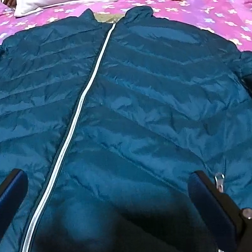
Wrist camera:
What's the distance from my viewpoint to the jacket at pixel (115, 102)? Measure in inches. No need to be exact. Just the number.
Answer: 10
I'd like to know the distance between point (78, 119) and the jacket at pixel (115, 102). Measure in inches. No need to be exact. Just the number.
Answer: 2
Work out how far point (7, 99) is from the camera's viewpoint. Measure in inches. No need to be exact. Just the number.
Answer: 10
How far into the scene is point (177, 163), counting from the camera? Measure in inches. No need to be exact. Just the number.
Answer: 8
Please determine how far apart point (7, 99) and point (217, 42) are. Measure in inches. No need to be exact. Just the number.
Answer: 16
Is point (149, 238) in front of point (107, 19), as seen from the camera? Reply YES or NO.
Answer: YES
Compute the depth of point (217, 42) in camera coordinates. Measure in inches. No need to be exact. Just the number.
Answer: 14
